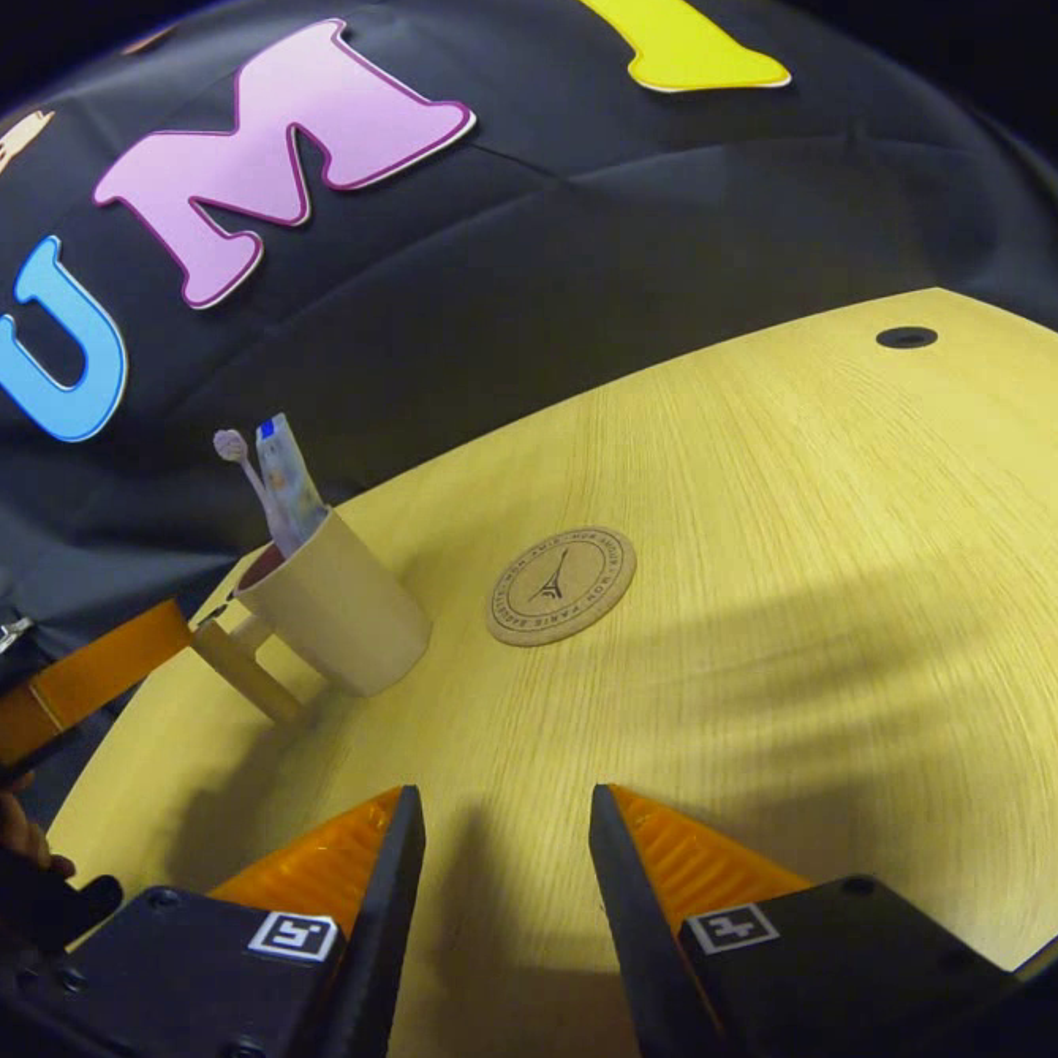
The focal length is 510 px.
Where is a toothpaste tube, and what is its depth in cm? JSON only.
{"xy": [285, 476], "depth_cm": 26.7}
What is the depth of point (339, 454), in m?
0.595
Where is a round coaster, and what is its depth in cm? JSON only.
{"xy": [560, 587], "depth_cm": 28.2}
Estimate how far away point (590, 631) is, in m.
0.244
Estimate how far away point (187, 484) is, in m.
0.631
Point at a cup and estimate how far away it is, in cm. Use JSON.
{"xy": [321, 595], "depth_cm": 26.9}
